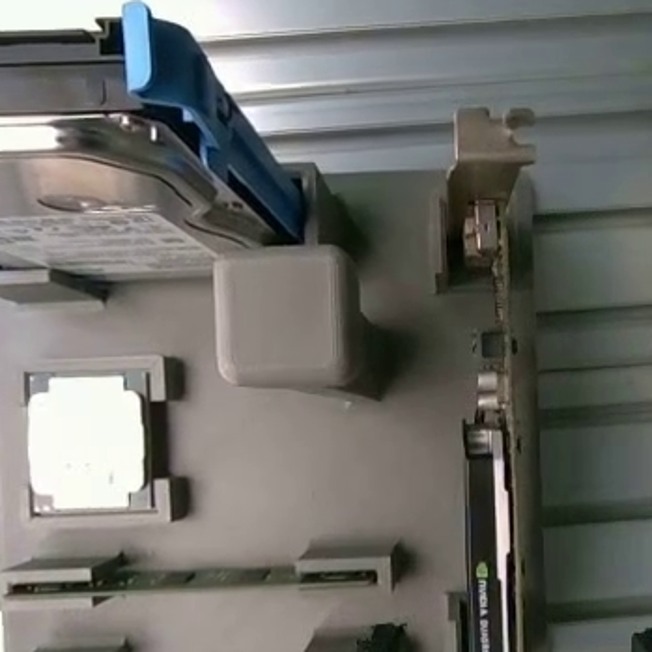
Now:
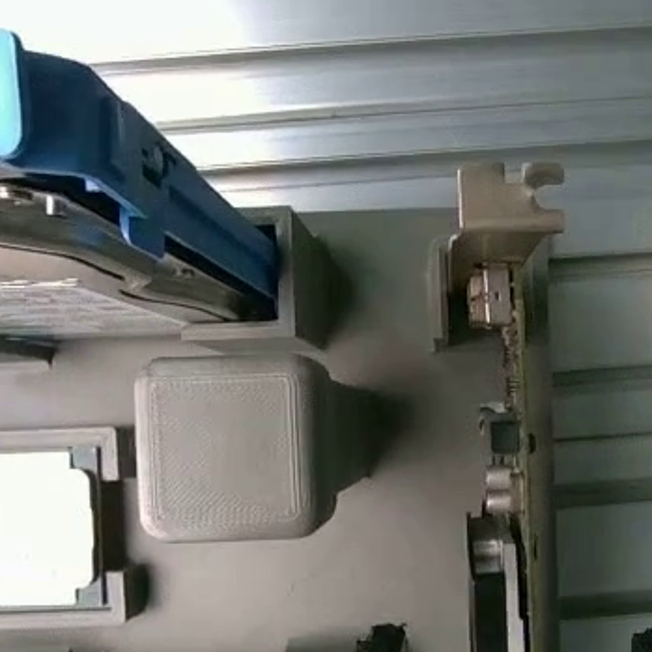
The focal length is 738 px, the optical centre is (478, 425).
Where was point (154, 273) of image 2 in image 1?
[212, 204]
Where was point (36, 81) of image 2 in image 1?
[159, 38]
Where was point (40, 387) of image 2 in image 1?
[96, 322]
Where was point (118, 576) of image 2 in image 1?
[165, 482]
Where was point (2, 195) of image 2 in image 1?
[124, 122]
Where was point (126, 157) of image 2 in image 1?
[209, 99]
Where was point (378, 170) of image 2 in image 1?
[386, 138]
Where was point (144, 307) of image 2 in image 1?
[198, 238]
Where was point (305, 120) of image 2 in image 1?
[324, 95]
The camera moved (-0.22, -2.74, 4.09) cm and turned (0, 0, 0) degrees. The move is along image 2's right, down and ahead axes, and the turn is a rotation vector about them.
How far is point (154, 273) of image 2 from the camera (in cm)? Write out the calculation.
In image 1: (212, 204)
Lens distortion: small
With the camera's turn undone = (212, 204) rotated by (0, 0, 0) degrees = (212, 204)
Shift in y = 204 − 273 = -69 px
Pixels from centre = 204 − 425 = -221 px
Depth = (focal length × move down − pixels from centre × move ahead) / shift = (738 × (-2.74) − (-221) × 4.09) / (-69) = (-2022.12 − (-903.89)) / (-69) = -1118.23 / (-69) = 16.2 cm
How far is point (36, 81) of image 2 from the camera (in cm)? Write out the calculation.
In image 1: (159, 38)
Lens distortion: too large to triangulate
Depth by eye ≈ 9.4 cm
